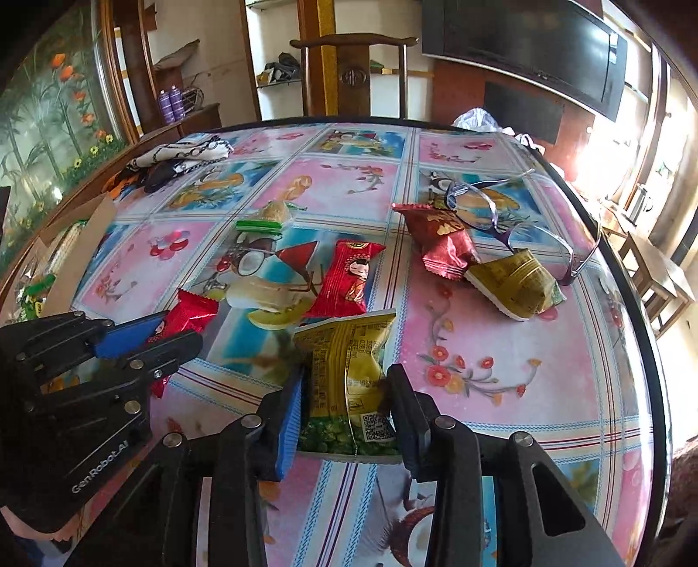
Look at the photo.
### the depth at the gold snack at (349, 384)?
102 millimeters.

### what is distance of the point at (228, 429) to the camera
71 millimeters.

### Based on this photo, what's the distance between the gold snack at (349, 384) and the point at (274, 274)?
102 millimeters.

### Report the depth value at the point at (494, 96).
933 millimeters.

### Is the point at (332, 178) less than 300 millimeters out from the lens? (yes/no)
Yes.

